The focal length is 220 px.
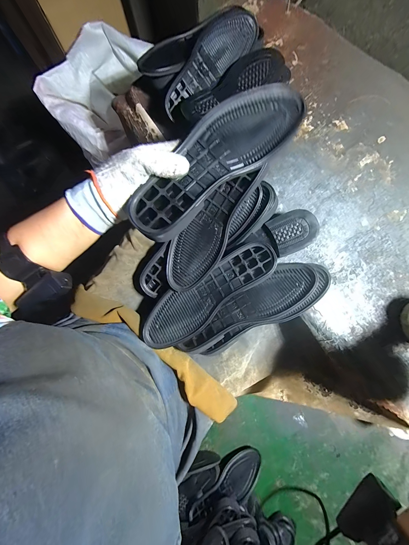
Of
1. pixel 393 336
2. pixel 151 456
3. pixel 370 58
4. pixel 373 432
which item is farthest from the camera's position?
pixel 373 432

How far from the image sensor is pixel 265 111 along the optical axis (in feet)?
1.03

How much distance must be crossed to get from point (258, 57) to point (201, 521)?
129.2 cm

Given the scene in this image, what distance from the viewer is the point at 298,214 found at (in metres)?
0.42

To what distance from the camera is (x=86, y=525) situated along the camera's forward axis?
15.0 centimetres

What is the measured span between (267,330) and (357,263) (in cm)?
23.2

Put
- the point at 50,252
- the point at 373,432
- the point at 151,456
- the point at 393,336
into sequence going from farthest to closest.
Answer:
the point at 373,432
the point at 393,336
the point at 50,252
the point at 151,456

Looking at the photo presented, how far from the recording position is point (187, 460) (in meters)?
0.38

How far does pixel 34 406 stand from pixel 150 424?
0.13 m

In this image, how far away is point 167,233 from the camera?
0.933 ft

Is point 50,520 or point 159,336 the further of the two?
point 159,336

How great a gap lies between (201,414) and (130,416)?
0.22m

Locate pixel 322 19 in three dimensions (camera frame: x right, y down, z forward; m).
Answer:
(0.304, -0.652, 0.574)

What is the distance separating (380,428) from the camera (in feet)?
2.86

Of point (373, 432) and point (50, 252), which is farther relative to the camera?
point (373, 432)

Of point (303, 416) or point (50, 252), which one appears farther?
point (303, 416)

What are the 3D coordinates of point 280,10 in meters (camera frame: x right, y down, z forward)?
(0.195, -0.673, 0.571)

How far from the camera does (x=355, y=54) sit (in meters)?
0.56

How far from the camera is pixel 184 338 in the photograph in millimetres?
422

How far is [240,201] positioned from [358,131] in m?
0.37

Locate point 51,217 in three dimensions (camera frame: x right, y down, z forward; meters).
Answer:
(-0.204, -0.074, 0.298)

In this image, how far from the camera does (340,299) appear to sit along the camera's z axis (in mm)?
422

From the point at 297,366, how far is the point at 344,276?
23.0 cm
